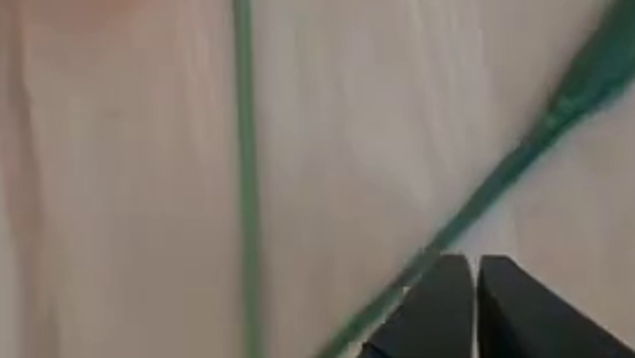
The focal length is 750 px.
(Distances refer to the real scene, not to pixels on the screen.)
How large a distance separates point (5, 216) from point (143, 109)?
0.163 feet

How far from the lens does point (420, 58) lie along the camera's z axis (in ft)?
0.742

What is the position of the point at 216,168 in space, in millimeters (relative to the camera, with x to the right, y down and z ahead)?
(-29, -3, 226)

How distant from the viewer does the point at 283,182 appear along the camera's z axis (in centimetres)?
22.6

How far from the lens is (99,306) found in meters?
0.226

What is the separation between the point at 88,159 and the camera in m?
0.227

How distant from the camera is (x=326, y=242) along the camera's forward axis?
0.225 metres

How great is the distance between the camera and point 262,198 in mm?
226

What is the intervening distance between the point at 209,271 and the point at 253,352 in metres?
0.027

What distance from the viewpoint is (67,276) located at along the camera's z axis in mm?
226

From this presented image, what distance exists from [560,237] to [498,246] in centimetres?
2.0

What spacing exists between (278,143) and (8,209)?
0.080 meters

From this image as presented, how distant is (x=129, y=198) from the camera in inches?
8.91

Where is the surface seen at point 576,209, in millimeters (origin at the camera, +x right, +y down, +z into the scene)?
(81, 10, 224)

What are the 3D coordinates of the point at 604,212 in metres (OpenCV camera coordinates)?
(0.090, 0.010, 0.224)

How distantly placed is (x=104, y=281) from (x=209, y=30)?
0.261 feet

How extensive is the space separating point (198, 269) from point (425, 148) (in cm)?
7.7

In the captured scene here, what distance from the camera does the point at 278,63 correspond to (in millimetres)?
227
